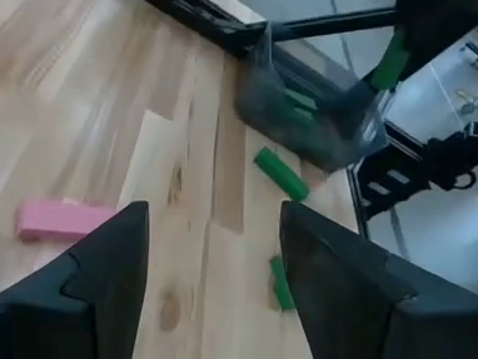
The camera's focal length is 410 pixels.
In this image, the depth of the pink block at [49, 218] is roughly 29.4 cm.
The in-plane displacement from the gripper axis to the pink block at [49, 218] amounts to 10.6 cm to the left and 9.1 cm down.
